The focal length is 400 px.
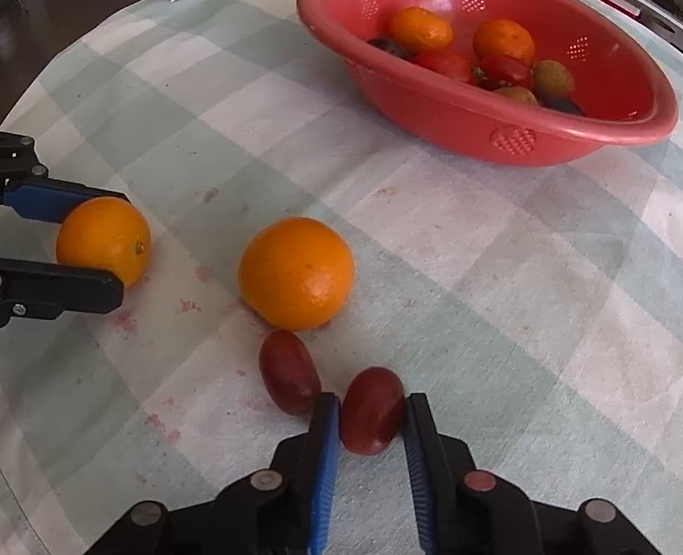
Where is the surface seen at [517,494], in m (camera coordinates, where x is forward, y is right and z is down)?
(0.067, 0.035, 0.044)

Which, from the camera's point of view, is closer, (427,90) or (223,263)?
(427,90)

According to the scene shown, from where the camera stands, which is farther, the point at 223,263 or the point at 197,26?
the point at 197,26

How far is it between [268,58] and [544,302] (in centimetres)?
21.2

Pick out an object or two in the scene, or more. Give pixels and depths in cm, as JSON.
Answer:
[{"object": "red bowl", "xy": [597, 138], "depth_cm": 10.9}]

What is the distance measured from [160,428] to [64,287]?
2.33 inches

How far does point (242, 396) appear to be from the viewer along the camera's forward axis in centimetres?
13.0

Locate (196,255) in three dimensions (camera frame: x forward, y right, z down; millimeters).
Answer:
(157, -60, -10)

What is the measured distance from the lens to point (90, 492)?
0.358 ft

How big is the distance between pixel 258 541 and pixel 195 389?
77mm

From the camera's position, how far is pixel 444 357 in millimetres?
134

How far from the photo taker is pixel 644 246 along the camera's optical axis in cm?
15.5

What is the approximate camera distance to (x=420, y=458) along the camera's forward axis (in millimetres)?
87

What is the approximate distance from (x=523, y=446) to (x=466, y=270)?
69 mm

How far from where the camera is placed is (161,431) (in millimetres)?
124

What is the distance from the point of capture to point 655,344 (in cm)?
13.1

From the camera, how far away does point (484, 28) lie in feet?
0.653
